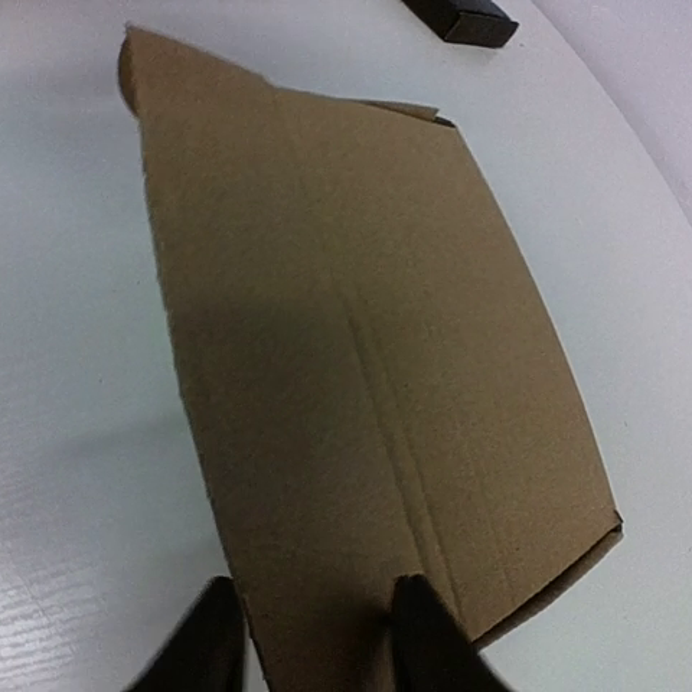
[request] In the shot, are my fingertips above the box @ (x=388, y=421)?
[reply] no
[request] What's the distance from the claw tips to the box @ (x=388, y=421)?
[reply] about 47 mm
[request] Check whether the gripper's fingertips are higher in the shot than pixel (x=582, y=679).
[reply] yes
